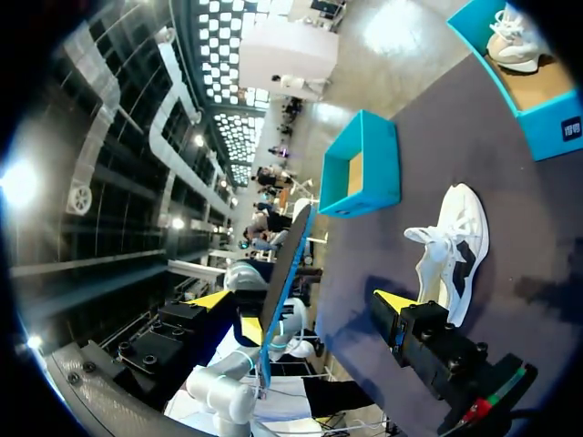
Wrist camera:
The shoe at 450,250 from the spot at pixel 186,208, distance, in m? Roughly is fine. That's roughly 7.6 m.
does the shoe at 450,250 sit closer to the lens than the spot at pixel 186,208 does yes
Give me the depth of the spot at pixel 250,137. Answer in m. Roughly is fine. I'd say 6.6 m.
